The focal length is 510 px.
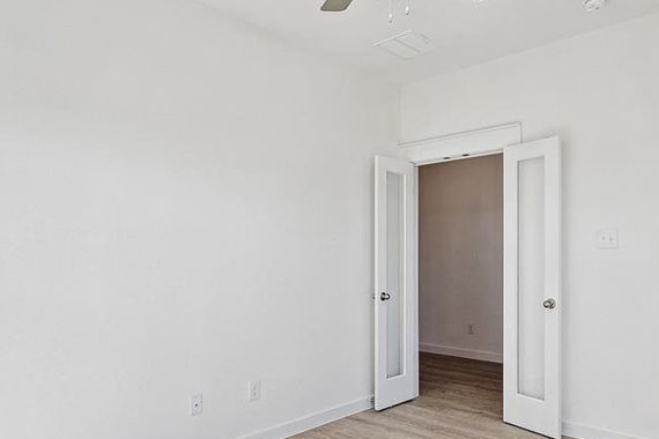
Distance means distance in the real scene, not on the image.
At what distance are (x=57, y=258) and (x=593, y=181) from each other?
3187 mm

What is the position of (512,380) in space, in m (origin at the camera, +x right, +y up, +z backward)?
(1.36, -1.19, -3.54)

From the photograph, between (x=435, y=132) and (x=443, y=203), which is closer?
(x=435, y=132)

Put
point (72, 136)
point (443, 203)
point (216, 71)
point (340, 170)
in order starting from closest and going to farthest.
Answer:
point (72, 136) → point (216, 71) → point (340, 170) → point (443, 203)

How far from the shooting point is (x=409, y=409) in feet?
12.9

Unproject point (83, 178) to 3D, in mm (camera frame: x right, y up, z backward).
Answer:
(-1205, 191, -2684)

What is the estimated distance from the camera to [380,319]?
403 centimetres

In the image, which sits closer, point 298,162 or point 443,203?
point 298,162

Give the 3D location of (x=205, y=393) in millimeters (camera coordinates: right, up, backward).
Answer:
(-736, -1049, -3044)

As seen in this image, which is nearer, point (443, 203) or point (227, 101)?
point (227, 101)

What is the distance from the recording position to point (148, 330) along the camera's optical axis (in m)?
2.83

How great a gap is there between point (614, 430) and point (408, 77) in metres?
3.10

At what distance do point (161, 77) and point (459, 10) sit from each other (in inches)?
70.3

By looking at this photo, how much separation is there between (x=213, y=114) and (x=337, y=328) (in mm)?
1756

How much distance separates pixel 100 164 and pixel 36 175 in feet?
0.98

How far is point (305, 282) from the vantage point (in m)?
3.66

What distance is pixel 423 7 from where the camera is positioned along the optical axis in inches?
122

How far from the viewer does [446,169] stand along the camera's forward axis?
6414mm

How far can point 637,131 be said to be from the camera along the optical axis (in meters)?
3.10

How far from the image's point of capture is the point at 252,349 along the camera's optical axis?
3294 millimetres

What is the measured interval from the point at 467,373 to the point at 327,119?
303 cm

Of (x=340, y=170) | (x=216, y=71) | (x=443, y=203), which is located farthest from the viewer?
(x=443, y=203)

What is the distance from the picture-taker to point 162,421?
285 cm
